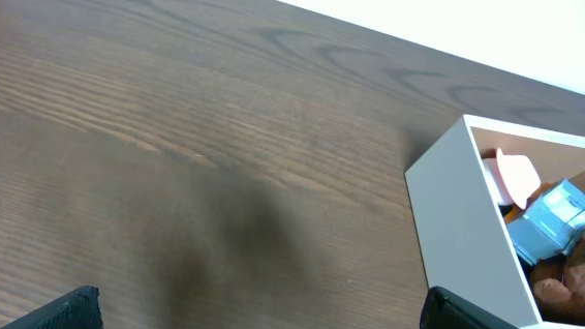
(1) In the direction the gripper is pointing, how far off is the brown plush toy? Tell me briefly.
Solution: About 16.4cm along the axis.
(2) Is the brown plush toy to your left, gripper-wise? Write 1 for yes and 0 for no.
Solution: 0
